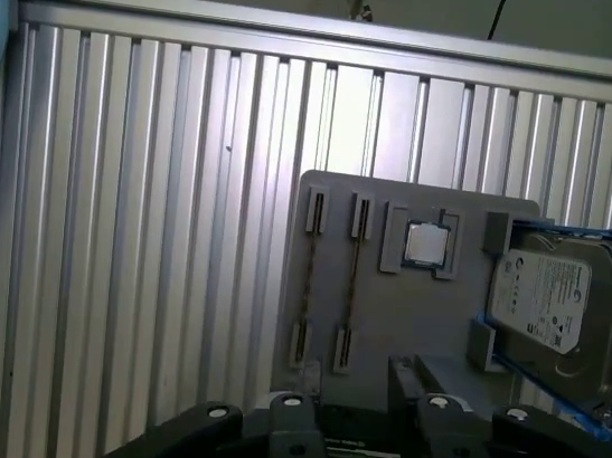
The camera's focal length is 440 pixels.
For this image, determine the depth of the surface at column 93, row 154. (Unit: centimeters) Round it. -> About 36 cm.
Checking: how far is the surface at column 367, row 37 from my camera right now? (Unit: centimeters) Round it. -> About 36 cm.
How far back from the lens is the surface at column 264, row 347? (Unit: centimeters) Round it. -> About 38 cm.
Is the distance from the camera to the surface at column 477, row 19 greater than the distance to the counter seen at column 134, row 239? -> Yes.
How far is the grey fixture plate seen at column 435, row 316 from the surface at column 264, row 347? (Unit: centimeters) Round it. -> About 15 cm.
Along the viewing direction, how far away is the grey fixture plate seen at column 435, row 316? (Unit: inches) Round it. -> About 15 in.
